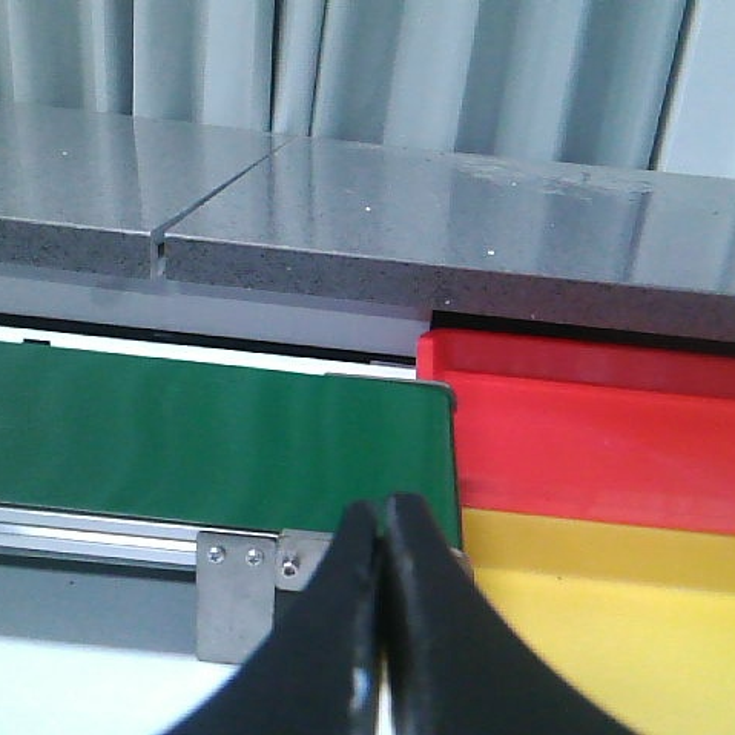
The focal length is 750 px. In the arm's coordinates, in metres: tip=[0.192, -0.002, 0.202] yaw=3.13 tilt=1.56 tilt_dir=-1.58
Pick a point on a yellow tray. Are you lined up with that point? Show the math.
Yellow tray: at (662, 613)
Where the gripper would land if lowered straight down: below the picture
Offset right in the picture: about 0.148 m
Offset up in the picture: about 0.214 m
Picture right, in the arm's axes = (cos(yaw), sin(yaw)) = (cos(3.13), sin(3.13)) = (-1.000, 0.012)
Picture up, in the arm's axes = (-sin(yaw), cos(yaw)) = (-0.012, -1.000)
Move = offset right * picture right + offset up * picture up = 0.148 * (-1.000, 0.012) + 0.214 * (-0.012, -1.000) = (-0.151, -0.212) m
Target = tip + move = (0.192, -0.002) + (-0.151, -0.212) = (0.041, -0.214) m
Length of the move = sqrt((-0.151)^2 + (-0.212)^2) = 0.260 m
Lined up (within 0.02 m)? 0.260 >= 0.02, so no
